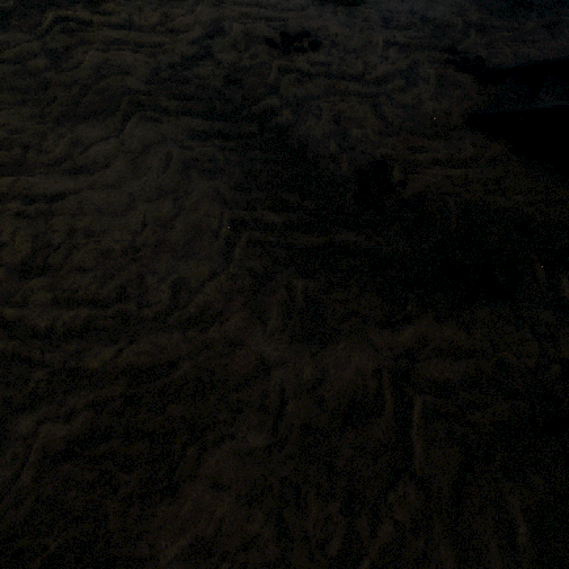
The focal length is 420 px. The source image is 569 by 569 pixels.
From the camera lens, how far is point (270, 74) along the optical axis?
3.79 m

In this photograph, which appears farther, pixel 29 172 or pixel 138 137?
pixel 138 137

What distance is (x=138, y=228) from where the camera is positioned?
8.45 feet

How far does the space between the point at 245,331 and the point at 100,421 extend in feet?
2.55

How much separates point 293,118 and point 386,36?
195 cm

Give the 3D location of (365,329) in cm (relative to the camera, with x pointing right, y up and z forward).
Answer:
(43, -24, 219)

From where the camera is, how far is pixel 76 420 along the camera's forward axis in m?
1.86

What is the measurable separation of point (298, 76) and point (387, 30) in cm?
159

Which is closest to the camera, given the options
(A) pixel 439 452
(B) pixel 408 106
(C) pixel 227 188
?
(A) pixel 439 452

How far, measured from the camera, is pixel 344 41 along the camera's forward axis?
14.1 feet

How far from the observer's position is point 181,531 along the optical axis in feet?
5.17

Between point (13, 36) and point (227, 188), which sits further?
point (13, 36)

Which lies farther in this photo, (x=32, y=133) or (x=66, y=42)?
(x=66, y=42)

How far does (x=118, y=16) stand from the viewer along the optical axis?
3908 mm

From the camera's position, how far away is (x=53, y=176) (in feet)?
8.98

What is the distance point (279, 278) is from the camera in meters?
2.43

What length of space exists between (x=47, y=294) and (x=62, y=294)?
0.07m

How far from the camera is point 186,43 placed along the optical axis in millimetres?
3874

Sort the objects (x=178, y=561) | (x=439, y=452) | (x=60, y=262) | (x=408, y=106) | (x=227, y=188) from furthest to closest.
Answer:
1. (x=408, y=106)
2. (x=227, y=188)
3. (x=60, y=262)
4. (x=439, y=452)
5. (x=178, y=561)

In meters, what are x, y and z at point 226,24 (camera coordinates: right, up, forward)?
(-0.56, 2.54, 4.15)

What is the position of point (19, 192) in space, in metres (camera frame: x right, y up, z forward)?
(-1.60, 0.56, 2.60)

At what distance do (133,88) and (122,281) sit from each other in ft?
6.13

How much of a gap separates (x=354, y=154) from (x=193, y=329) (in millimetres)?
1967
